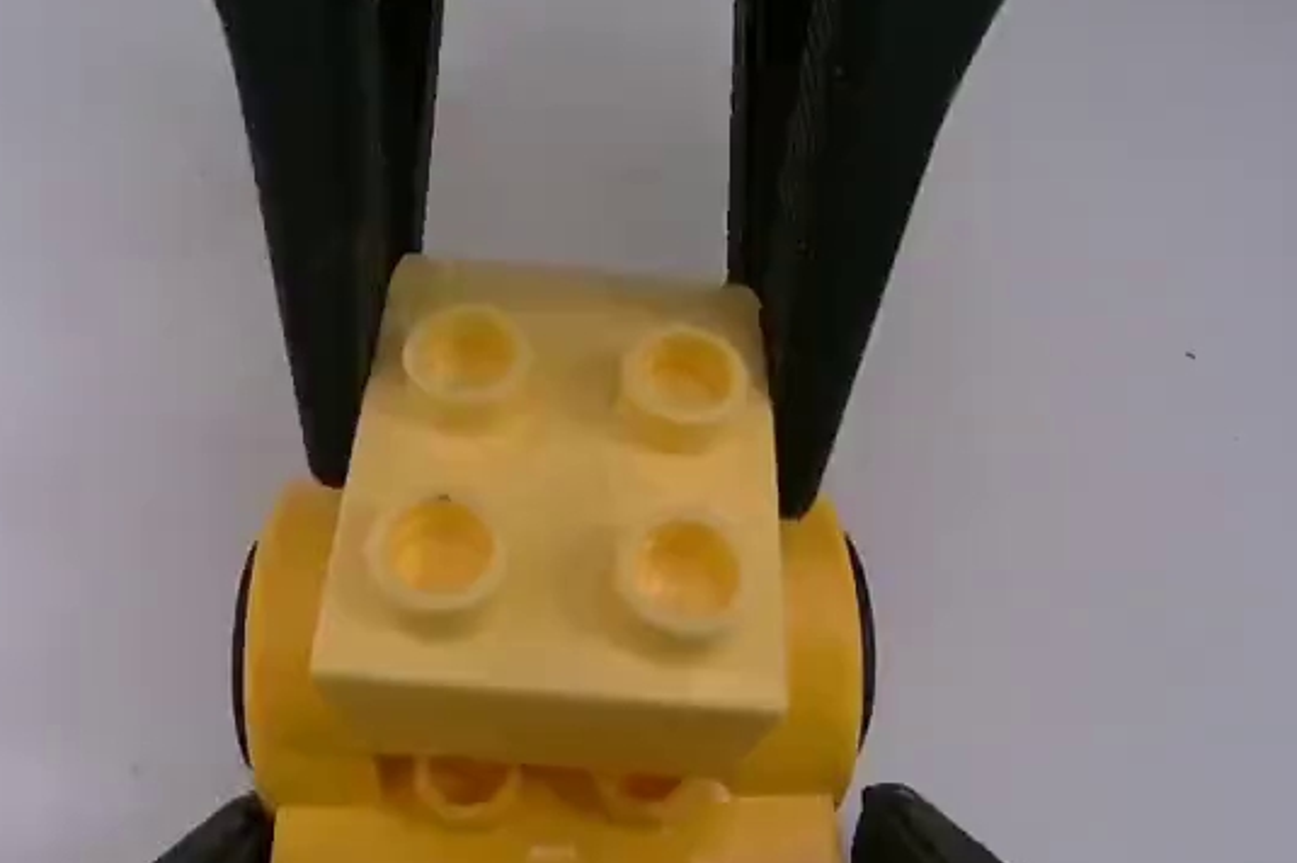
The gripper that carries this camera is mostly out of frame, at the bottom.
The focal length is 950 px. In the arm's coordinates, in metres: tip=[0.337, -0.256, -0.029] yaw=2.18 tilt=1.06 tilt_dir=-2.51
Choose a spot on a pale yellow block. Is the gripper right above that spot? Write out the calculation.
Pale yellow block: at (561, 459)
Going straight down, the gripper lands at: (570, 845)
Offset right in the image ≈ 0.001 m
Offset up in the image ≈ 0.019 m
Image right, in the arm's axes = (cos(yaw), sin(yaw)) = (cos(2.18), sin(2.18)) = (-0.572, 0.820)
Image up, in the arm's axes = (-sin(yaw), cos(yaw)) = (-0.820, -0.572)
Move = offset right * image right + offset up * image up = 0.001 * (-0.572, 0.820) + 0.019 * (-0.820, -0.572) = (-0.016, -0.010) m
New position = tip + move = (0.337, -0.256) + (-0.016, -0.010) = (0.321, -0.266) m
Distance to move = sqrt((-0.016)^2 + (-0.010)^2) = 0.019 m
Lined up (within 0.02 m)? 0.019 < 0.02, so yes
